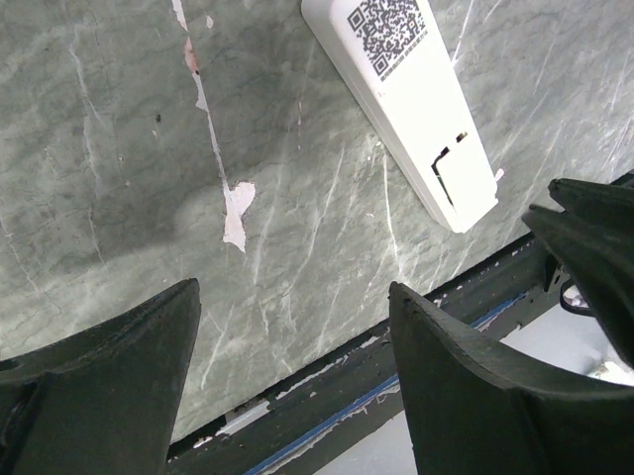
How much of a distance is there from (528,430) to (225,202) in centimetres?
13.7

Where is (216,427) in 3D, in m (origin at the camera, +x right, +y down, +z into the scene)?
(-0.058, 0.110, 0.243)

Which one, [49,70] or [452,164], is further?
[452,164]

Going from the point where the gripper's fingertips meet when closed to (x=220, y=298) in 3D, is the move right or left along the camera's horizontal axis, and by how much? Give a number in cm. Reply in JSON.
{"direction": "left", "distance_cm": 3.5}

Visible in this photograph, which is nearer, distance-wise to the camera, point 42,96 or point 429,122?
point 42,96

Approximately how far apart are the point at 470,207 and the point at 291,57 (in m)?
0.127

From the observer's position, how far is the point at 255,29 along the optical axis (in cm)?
14.2

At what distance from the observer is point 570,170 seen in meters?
0.321

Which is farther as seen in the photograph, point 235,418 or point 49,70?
point 235,418

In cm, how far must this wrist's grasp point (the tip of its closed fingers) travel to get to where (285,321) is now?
8.3

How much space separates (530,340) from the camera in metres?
0.463

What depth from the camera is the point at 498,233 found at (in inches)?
12.13

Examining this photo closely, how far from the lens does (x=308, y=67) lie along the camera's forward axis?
16.1cm

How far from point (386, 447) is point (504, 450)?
365 mm

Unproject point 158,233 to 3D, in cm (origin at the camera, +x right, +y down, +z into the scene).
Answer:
(-6.0, -0.2, 16.0)

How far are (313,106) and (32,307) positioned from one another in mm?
127

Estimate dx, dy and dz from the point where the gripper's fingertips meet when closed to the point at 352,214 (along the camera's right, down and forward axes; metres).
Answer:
(0.026, -0.030, 0.064)

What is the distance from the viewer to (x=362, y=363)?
11.55 inches

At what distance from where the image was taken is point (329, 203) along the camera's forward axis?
201 millimetres

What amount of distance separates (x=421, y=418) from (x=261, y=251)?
0.108 metres

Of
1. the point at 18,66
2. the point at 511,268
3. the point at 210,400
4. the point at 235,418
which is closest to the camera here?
the point at 18,66

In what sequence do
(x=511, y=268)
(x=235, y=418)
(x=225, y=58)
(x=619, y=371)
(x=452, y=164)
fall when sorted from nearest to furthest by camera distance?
(x=225, y=58), (x=452, y=164), (x=235, y=418), (x=511, y=268), (x=619, y=371)

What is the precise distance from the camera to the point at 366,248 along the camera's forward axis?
0.765ft

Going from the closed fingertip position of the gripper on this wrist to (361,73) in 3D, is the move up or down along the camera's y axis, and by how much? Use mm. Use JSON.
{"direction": "up", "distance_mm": 76}

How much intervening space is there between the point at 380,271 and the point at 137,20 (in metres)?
0.178

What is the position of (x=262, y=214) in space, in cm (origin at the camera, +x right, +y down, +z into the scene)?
(-2.4, -1.0, 18.3)

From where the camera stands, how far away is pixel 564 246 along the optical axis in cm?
18.1
